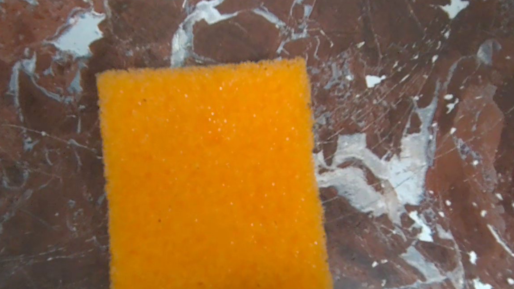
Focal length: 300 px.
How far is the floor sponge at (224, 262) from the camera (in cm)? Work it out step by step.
Actual size ≈ 6.9 cm
Edges: (110, 269), (327, 257)
Size in the image = sqrt((327 - 110)^2 + (269 - 257)^2) = 217 px
Distance from the camera = focal length * actual size / size in the image = 300 * 6.9 / 217 = 9.5 cm
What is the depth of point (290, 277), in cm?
9.5
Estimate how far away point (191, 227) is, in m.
0.09
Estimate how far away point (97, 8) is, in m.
0.12
